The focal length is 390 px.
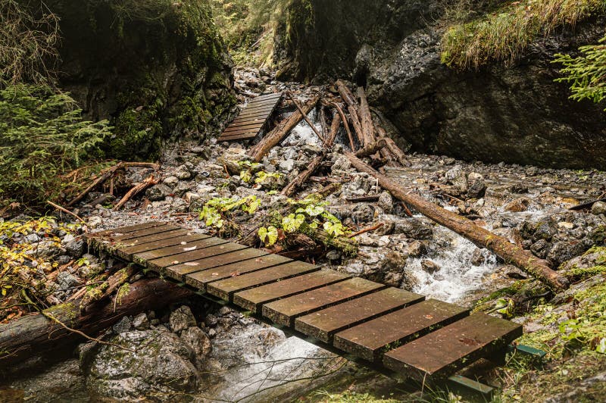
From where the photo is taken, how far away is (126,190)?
287 inches

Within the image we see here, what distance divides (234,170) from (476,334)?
284 inches

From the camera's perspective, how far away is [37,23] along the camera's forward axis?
23.9ft

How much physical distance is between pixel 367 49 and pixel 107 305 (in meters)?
12.1

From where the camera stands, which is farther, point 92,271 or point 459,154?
point 459,154

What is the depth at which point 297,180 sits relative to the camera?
8.40 m

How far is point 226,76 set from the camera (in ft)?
42.1

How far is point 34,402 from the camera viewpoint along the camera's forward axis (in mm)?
3152

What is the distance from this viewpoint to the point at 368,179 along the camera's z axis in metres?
8.43

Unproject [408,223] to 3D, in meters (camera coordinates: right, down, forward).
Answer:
(1.78, 0.36, 6.54)

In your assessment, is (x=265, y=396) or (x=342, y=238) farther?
(x=342, y=238)

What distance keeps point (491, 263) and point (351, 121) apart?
26.4ft

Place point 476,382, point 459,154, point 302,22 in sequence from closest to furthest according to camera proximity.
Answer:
point 476,382 < point 459,154 < point 302,22

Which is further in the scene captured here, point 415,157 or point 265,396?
point 415,157

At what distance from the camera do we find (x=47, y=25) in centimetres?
748

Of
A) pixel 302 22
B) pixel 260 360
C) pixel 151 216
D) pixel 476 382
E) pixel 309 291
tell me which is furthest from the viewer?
pixel 302 22

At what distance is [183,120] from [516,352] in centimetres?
991

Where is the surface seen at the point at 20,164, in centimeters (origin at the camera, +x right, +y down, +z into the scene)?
(-392, -51, 539)

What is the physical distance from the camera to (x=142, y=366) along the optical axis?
343cm

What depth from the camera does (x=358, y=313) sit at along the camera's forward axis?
256cm

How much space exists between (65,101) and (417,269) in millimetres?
6199

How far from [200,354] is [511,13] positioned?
32.5ft

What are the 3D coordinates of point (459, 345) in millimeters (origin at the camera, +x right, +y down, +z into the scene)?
(838, 773, 2076)
